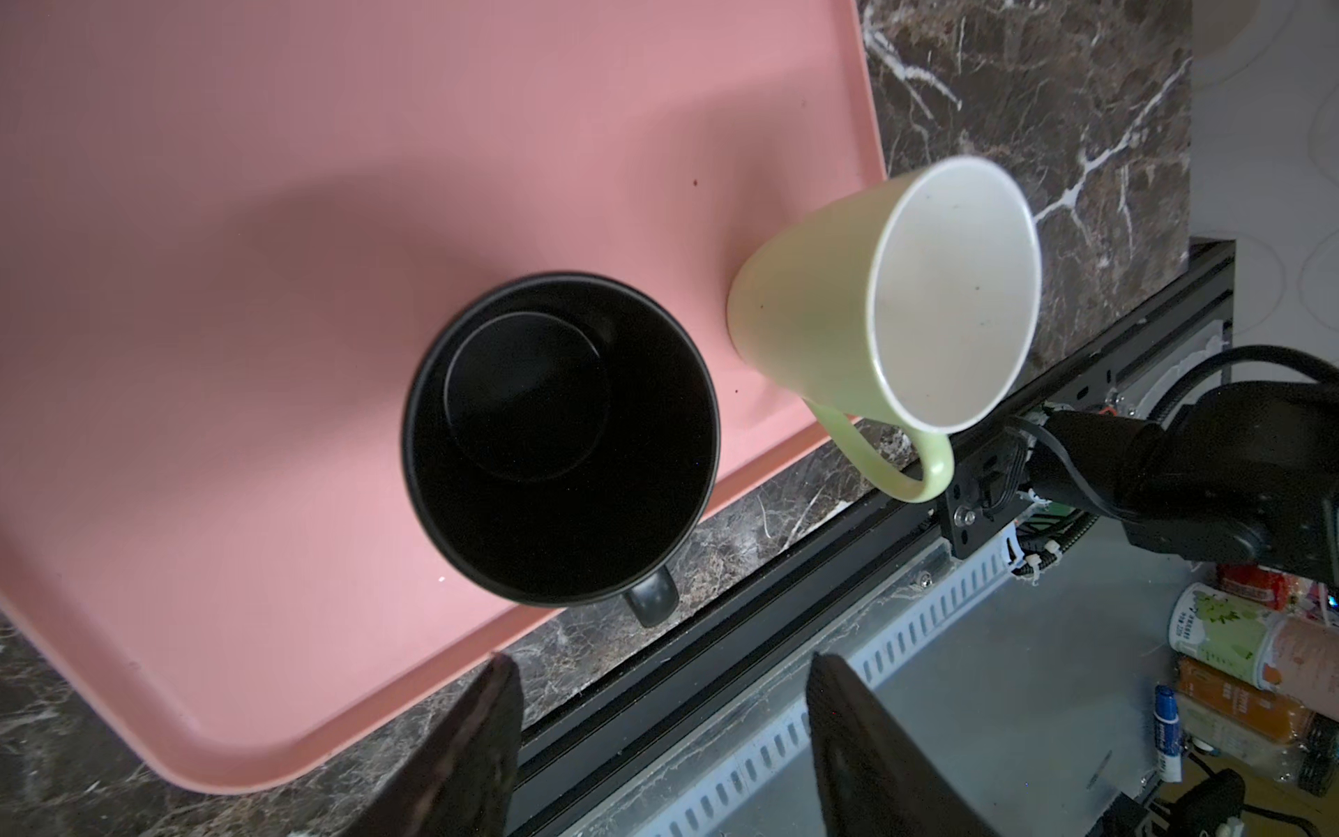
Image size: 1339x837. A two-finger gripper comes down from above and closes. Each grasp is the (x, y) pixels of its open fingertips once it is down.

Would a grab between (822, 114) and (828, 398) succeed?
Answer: No

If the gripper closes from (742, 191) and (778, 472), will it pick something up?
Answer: No

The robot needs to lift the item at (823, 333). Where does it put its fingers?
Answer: [[886, 428], [895, 172]]

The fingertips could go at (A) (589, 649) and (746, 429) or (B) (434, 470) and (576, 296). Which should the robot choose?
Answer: B

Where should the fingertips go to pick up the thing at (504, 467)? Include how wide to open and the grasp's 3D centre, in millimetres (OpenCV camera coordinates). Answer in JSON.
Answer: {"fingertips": [[436, 470], [587, 306]], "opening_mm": 90, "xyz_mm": [-63, -13, 200]}

